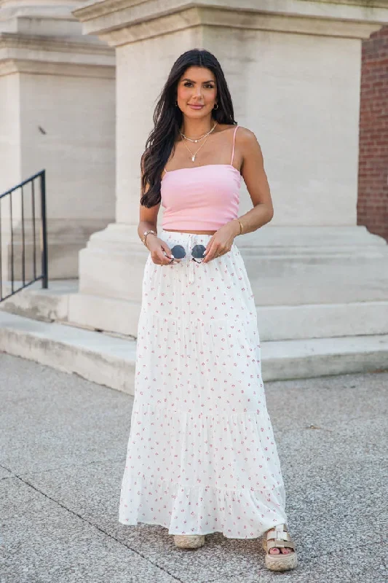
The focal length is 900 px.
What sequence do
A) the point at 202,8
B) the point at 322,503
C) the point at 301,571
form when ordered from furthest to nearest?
the point at 202,8 → the point at 322,503 → the point at 301,571

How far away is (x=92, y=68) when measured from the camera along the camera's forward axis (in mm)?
10102

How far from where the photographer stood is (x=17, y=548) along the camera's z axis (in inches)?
139

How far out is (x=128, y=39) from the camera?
7535 mm

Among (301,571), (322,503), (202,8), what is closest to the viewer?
(301,571)

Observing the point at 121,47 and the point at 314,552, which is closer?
the point at 314,552

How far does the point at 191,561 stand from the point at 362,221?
9644 mm

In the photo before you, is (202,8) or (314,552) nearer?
(314,552)

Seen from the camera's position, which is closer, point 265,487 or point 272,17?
point 265,487

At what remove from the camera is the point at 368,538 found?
3.60 meters

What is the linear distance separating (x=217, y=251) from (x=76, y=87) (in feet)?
24.0

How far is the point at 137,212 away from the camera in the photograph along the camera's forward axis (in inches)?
299

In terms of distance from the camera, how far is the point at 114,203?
10.4 metres

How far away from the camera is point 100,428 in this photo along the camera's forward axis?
538 centimetres

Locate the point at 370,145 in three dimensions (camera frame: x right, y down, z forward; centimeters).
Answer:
(241, -200, 1236)

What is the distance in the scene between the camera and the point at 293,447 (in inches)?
192

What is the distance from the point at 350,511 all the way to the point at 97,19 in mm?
5205

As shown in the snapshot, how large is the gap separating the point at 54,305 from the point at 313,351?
278 centimetres

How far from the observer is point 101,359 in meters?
6.57

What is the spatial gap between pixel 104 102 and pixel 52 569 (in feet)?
25.1

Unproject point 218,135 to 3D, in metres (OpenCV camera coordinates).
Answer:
(0.10, -0.60, 3.52)

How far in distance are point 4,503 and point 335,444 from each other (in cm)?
186

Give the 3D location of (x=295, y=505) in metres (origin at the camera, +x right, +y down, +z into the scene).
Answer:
(0.45, 0.94, 3.99)
